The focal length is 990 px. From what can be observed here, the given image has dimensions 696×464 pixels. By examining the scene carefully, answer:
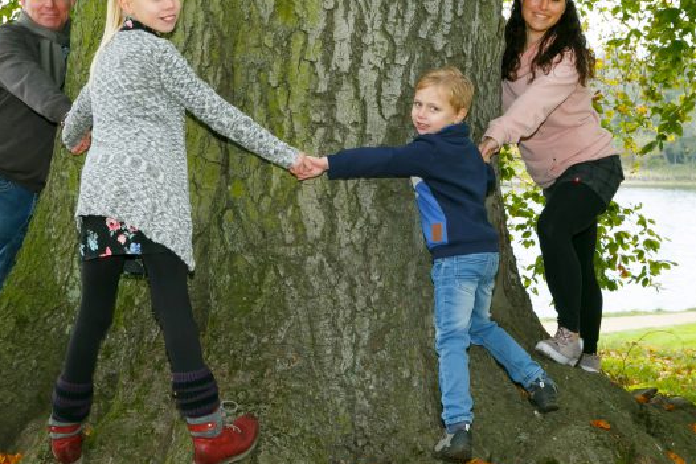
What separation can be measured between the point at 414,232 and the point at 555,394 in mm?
818

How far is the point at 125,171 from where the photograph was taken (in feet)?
10.4

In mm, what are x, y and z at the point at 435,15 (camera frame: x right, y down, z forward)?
(322, -797, 3618)

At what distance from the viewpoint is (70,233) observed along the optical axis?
4018 millimetres

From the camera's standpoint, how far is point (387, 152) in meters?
3.43

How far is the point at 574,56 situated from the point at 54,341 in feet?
8.15

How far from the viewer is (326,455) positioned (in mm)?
3391

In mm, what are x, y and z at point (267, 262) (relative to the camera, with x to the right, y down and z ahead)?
(-289, 108, 3569)

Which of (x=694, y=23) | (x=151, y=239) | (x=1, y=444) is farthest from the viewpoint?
(x=694, y=23)

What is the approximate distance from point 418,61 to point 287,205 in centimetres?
71

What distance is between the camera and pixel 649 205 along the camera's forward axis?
166ft

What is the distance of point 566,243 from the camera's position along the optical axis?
449 centimetres

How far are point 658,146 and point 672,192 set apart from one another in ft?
191

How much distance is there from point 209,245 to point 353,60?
865 millimetres

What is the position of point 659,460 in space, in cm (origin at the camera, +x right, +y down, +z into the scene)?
(120, 88, 393)

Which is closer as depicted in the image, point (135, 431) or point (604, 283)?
point (135, 431)

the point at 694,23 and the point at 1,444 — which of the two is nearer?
the point at 1,444

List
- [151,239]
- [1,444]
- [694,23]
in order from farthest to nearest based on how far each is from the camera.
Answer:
[694,23], [1,444], [151,239]

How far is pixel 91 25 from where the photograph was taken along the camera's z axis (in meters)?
4.09

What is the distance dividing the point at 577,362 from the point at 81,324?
233cm

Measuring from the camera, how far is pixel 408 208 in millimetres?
3686

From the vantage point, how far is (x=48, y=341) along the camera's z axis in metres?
3.98

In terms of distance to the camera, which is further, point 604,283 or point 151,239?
point 604,283
